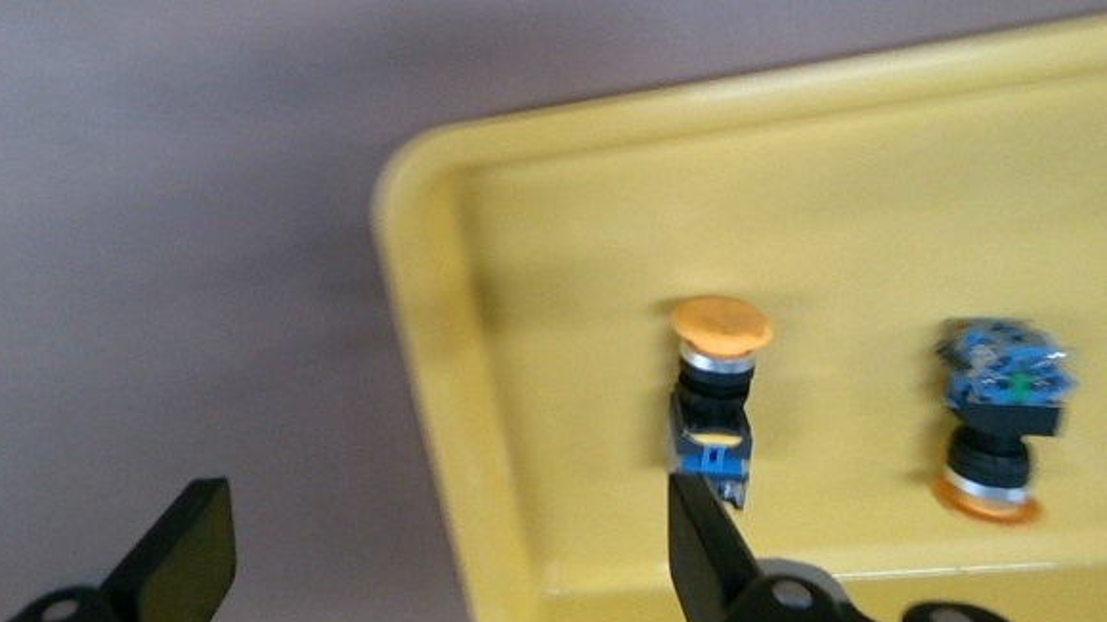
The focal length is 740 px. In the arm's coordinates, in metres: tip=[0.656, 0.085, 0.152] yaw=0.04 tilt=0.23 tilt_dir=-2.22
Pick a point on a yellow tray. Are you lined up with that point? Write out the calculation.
Yellow tray: pixel (888, 194)
Where the gripper would land: (525, 251)
Error right in the image: about 0.142 m
Error up in the image: about 0.029 m
Image right, in the arm's axes = (cos(yaw), sin(yaw)) = (cos(0.04), sin(0.04)) = (0.999, 0.040)
Image up, in the arm's axes = (-sin(yaw), cos(yaw)) = (-0.040, 0.999)
Move = error right * image right + error up * image up = 0.142 * (0.999, 0.040) + 0.029 * (-0.040, 0.999) = (0.141, 0.035) m
Goal = tip + move = (0.656, 0.085) + (0.141, 0.035) = (0.797, 0.120) m
Length of the move = sqrt(0.141^2 + 0.035^2) = 0.145 m
Lined up (within 0.02 m)? 0.145 >= 0.02, so no
